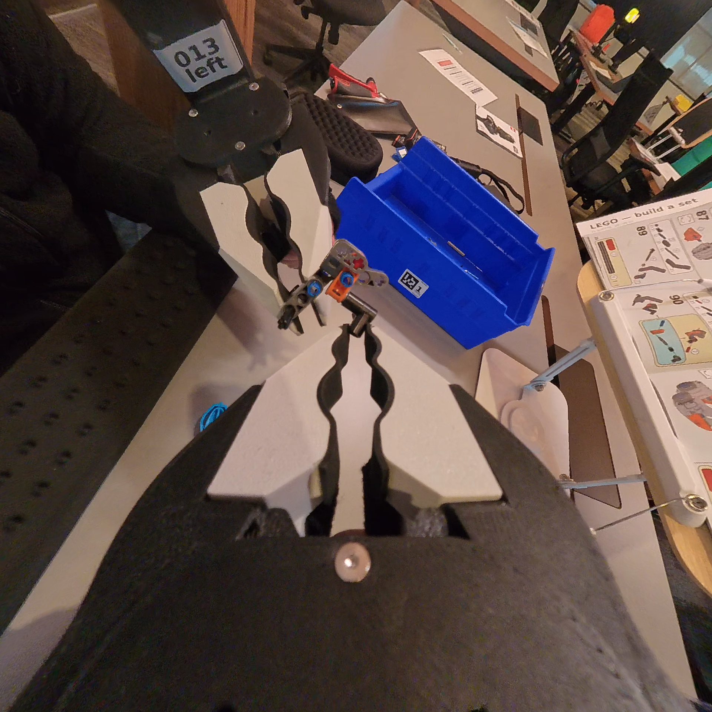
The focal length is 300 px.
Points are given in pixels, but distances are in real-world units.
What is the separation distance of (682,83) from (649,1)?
1382 millimetres

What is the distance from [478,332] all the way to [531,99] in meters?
1.537

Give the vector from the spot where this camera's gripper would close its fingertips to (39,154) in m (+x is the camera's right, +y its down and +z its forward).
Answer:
(-0.292, -0.171, 0.123)

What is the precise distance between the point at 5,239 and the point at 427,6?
1.851 meters

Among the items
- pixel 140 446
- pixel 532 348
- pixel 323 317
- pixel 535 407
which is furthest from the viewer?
pixel 532 348

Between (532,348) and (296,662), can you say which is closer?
(296,662)

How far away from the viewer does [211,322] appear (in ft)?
1.061

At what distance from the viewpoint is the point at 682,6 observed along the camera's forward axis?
3.896 m

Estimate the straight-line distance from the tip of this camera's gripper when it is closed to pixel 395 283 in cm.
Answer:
30.9

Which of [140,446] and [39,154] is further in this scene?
[39,154]

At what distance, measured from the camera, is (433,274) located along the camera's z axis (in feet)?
1.281

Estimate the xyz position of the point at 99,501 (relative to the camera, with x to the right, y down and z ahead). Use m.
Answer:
(-0.197, 0.112, 0.229)

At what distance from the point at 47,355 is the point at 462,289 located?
0.418 metres

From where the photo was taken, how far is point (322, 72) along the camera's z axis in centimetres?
204.7

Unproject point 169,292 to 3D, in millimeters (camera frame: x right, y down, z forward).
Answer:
(-187, -64, 300)

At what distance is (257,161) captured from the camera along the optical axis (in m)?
0.181

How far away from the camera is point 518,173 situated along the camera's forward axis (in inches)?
34.28

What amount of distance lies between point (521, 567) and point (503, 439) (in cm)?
3.2

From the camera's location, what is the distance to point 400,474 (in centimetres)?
6.8

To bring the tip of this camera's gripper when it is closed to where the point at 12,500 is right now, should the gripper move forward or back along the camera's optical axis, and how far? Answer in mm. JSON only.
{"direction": "forward", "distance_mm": 46}

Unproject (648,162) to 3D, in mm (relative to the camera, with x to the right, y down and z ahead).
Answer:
(1933, -1280, 1973)

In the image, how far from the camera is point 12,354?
25.3 centimetres

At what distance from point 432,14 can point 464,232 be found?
58.54 inches

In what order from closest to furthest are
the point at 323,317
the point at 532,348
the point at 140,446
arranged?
the point at 323,317, the point at 140,446, the point at 532,348

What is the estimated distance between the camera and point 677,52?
438.5 cm

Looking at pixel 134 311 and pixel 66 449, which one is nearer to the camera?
pixel 66 449

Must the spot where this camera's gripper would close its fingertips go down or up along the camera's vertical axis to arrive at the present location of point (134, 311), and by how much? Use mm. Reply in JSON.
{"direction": "up", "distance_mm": 27}
